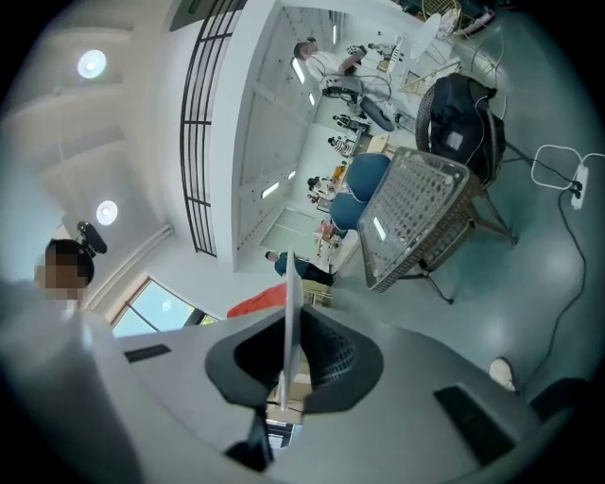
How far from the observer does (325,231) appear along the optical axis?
4.871m

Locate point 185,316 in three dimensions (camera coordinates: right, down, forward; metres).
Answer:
(-2.709, 1.811, 2.513)

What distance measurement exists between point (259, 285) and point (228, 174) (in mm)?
2731

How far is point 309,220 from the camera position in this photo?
270.98 inches

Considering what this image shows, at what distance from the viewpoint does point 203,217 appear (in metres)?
2.883

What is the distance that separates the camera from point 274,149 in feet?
12.581

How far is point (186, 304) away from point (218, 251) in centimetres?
157.5

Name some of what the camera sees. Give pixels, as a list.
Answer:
- plate [291, 312]
- watermelon [257, 302]

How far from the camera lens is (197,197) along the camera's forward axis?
2.585m

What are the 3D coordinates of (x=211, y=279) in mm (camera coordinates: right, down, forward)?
(-2334, 1050, 3217)

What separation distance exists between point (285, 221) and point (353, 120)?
18.622 ft

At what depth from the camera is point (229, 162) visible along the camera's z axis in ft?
6.318

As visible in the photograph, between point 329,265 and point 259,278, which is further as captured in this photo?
point 329,265

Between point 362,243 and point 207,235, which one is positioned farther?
point 207,235

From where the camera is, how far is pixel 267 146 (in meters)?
3.308

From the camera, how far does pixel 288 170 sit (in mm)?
5948

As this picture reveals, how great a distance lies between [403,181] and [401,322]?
3.758 ft
